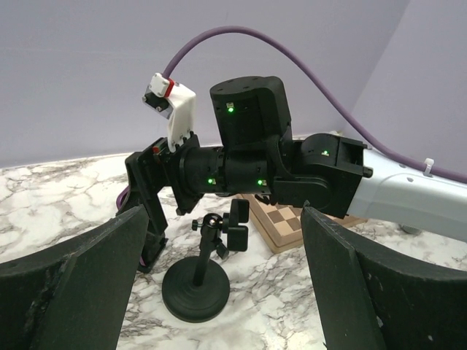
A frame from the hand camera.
Query: Along the line the hand is pointing, how far ahead of the fingertips does the round-base phone stand seen at (195, 284) lie? Answer in m.
Result: Around 0.083 meters
Query: L/R offset to the round-based stand seen at (195, 304) from the tips? Answer in m.
Result: Left: 0.056 meters
Query: By how much should the gripper move forward to bring its tips level with the round-based stand seen at (195, 304)? Answer in m.
Result: Around 0.053 meters
Query: The round-base phone stand seen at (195, 284) on the left side of the tool?
Result: Yes
